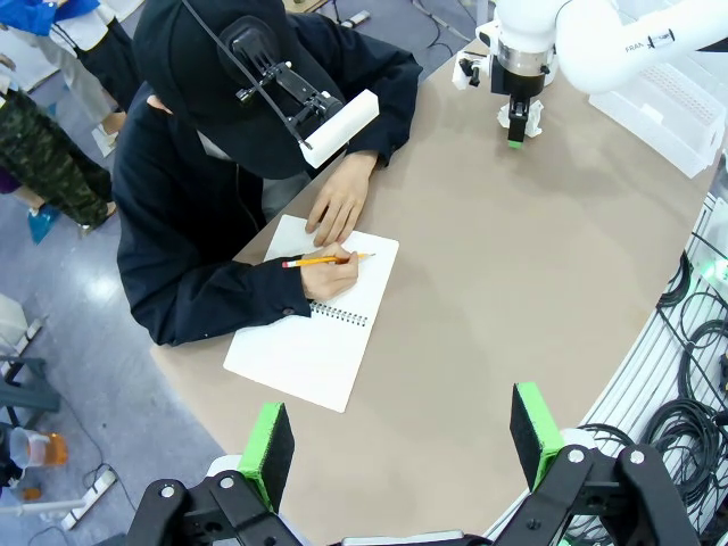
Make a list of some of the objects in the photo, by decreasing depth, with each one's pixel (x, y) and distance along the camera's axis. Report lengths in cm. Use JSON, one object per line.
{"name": "white power strip", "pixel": [358, 18], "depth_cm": 201.9}
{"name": "gray plastic stool", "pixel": [38, 396], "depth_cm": 143.3}
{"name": "white power strip", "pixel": [108, 478], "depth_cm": 140.6}
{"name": "coiled black cable", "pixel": [669, 299], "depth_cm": 67.6}
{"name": "white plastic basket", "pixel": [683, 122], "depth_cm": 65.4}
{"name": "crumpled white tissue", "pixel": [532, 129], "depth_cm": 65.2}
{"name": "coiled black cable", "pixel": [706, 328], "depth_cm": 64.3}
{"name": "coiled black cable", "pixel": [615, 435], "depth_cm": 62.6}
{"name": "white spiral notebook", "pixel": [317, 358], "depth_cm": 61.3}
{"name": "coiled black cable", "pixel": [687, 425], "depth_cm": 59.4}

